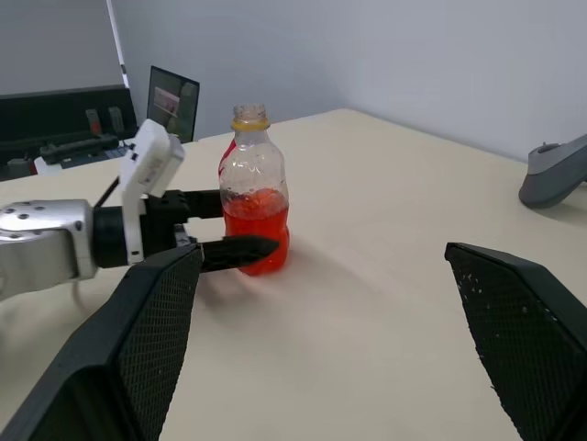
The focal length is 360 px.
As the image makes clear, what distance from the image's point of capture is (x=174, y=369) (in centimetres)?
7.9

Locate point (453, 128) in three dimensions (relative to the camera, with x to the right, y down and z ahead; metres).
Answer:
(0.307, -0.172, 0.673)

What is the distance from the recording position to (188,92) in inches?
32.30

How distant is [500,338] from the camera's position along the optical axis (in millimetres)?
79

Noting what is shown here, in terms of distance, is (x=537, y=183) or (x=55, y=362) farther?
(x=537, y=183)

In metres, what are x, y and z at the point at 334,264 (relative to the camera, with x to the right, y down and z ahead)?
(0.045, 0.044, 0.360)

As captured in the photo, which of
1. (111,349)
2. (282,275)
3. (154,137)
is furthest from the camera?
(282,275)

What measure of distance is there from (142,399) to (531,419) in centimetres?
7.2

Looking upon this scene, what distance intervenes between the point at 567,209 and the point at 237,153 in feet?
1.350

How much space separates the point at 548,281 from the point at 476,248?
0.022m

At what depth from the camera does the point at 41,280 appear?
0.816 feet

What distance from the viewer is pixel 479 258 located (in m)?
0.086

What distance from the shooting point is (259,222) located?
0.309m

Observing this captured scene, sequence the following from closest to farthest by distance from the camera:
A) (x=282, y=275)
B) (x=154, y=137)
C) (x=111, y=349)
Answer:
(x=111, y=349) → (x=154, y=137) → (x=282, y=275)

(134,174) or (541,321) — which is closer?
(541,321)

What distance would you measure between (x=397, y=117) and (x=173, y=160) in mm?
607

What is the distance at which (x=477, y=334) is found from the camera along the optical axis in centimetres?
8.9

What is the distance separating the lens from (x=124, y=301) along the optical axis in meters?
0.066

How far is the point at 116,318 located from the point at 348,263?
0.313 m

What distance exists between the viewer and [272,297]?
32.1 cm

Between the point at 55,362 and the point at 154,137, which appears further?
the point at 154,137

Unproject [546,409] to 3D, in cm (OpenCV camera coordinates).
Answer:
(4.6, 3.4, 6.5)

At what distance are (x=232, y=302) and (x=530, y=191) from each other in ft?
1.246
